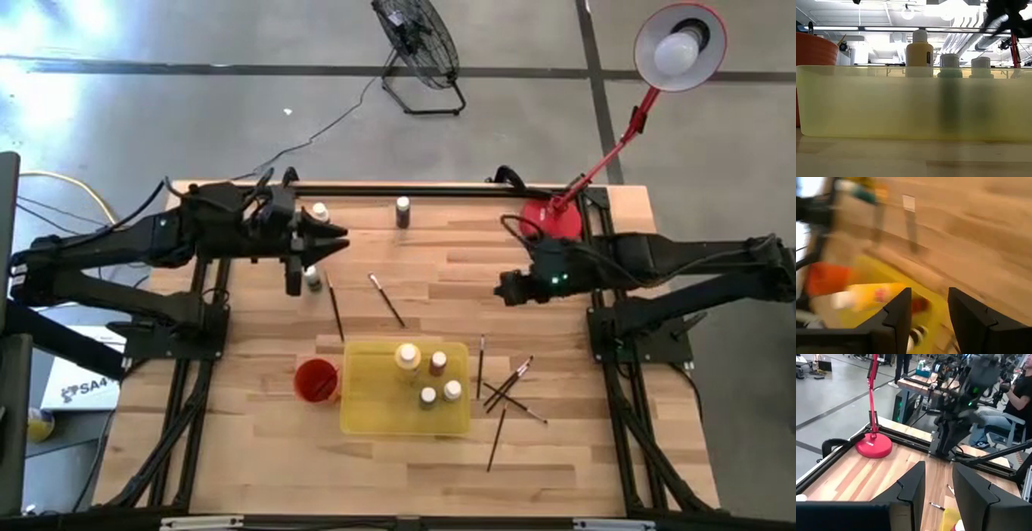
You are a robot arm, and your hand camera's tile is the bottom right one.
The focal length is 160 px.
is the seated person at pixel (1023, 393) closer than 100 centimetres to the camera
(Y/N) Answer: N
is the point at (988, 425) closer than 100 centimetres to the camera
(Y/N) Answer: N
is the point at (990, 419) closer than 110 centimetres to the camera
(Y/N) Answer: N
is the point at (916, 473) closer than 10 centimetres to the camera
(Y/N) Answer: Y
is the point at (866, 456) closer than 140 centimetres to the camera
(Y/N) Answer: Y
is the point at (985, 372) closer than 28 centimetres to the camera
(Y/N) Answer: N
